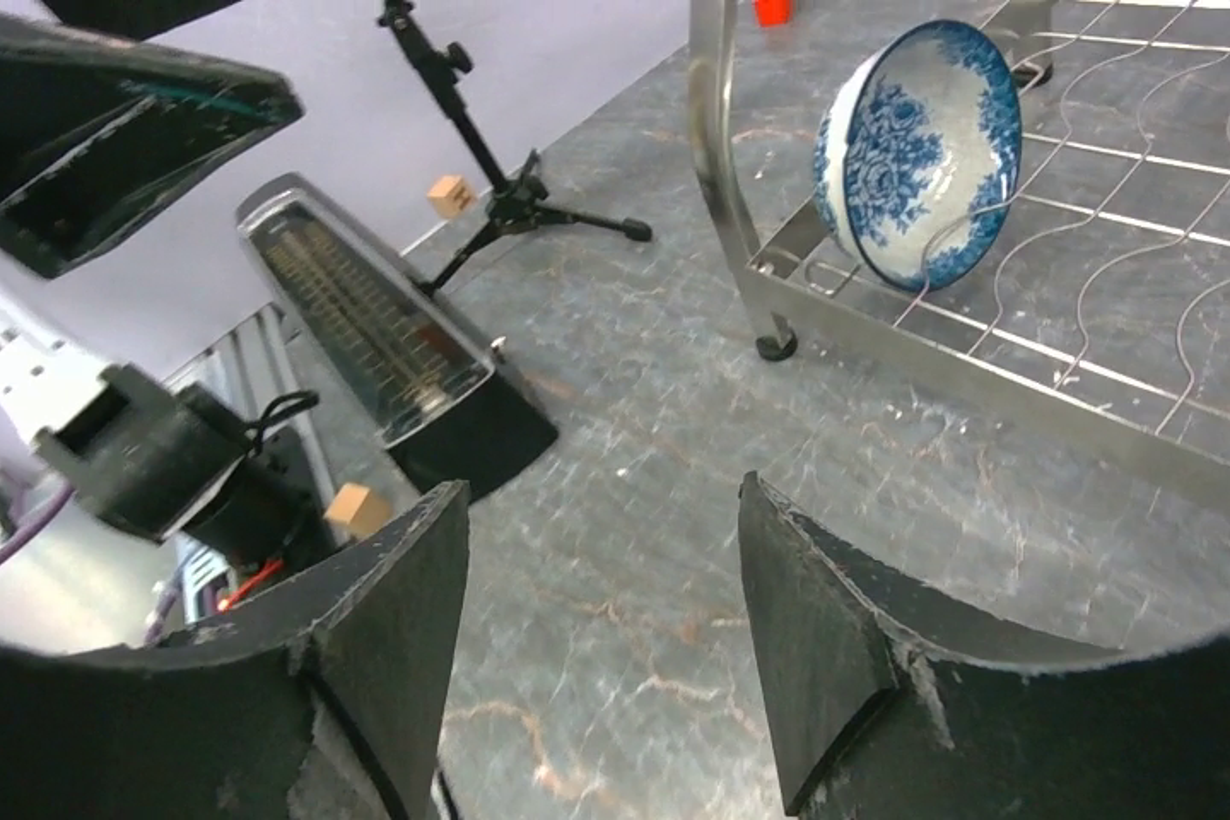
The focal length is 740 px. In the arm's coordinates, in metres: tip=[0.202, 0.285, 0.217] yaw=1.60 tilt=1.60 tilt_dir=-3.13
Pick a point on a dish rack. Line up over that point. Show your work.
Dish rack: at (1135, 332)
Where the gripper would land: (808, 767)
Offset right in the picture ~ 0.187 m
Offset up in the picture ~ 0.171 m
Picture right, in the arm's axes = (cos(yaw), sin(yaw)) = (cos(1.60), sin(1.60)) = (-0.029, 1.000)
Picture up, in the arm's axes = (-sin(yaw), cos(yaw)) = (-1.000, -0.029)
Move = offset right * picture right + offset up * picture up = 0.187 * (-0.029, 1.000) + 0.171 * (-1.000, -0.029) = (-0.176, 0.182) m
Target = tip + move = (0.202, 0.285) + (-0.176, 0.182) = (0.026, 0.467) m
Length of the move = sqrt((-0.176)**2 + 0.182**2) = 0.253 m
Lined up to begin with (within 0.02 m)? 0.253 >= 0.02, so no
